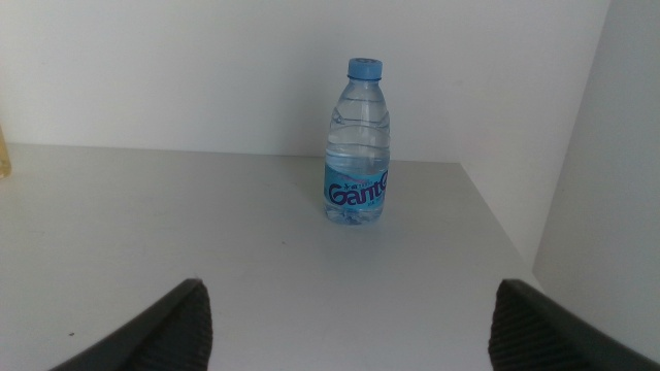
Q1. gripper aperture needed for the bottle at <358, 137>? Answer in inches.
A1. ~2.5 inches

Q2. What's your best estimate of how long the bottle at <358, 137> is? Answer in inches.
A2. ~6.8 inches

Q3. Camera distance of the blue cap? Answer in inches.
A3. ~18.0 inches

